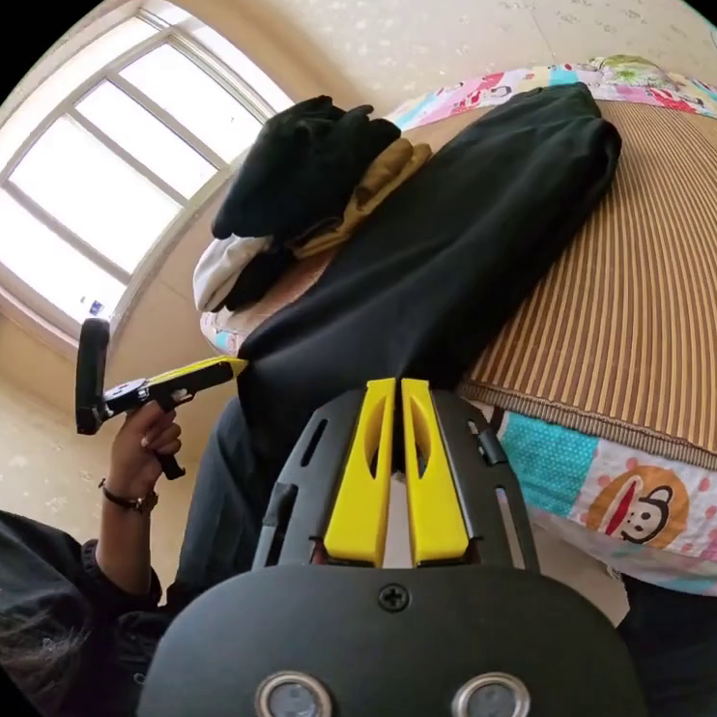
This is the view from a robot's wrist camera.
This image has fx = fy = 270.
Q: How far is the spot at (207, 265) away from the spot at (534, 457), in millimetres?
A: approx. 649 mm
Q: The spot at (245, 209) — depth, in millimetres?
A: approx. 393 mm
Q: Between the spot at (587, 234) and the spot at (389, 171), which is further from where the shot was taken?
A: the spot at (389, 171)
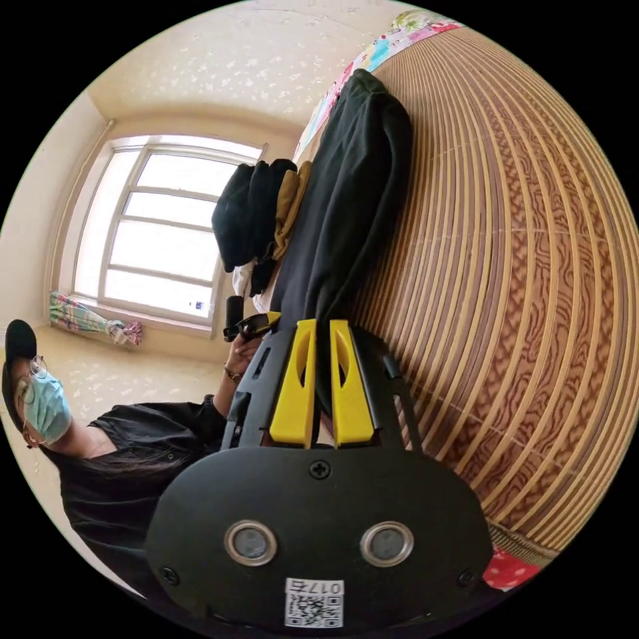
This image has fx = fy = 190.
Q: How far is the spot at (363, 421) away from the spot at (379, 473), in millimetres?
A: approx. 22 mm
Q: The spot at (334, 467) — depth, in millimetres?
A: approx. 44 mm
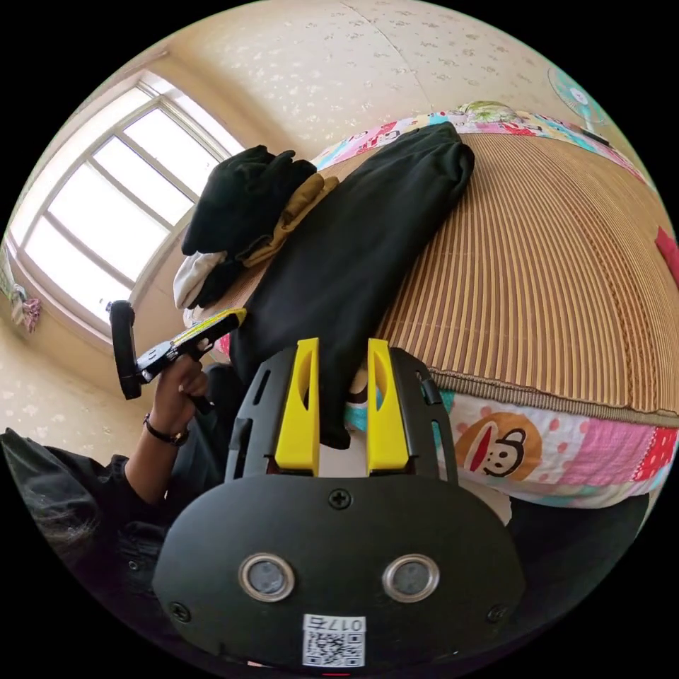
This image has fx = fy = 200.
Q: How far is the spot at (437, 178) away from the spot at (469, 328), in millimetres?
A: approx. 253 mm
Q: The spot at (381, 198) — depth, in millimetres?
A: approx. 265 mm
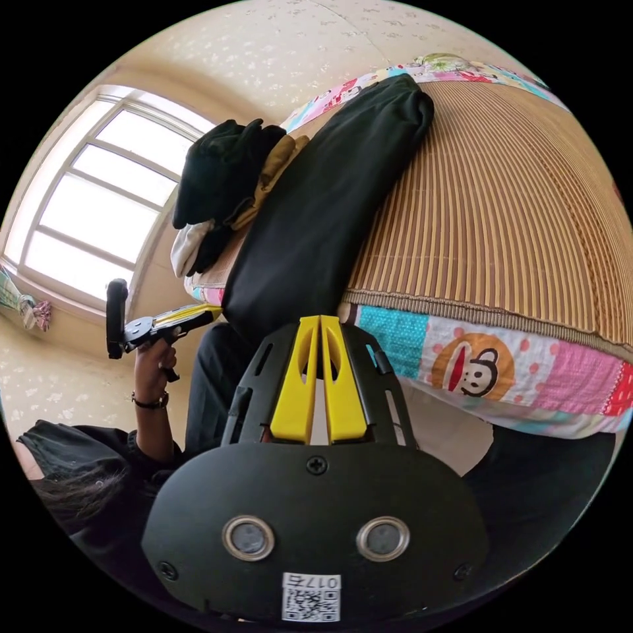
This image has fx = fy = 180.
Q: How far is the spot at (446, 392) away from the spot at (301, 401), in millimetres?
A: approx. 137 mm
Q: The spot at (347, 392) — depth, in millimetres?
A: approx. 72 mm
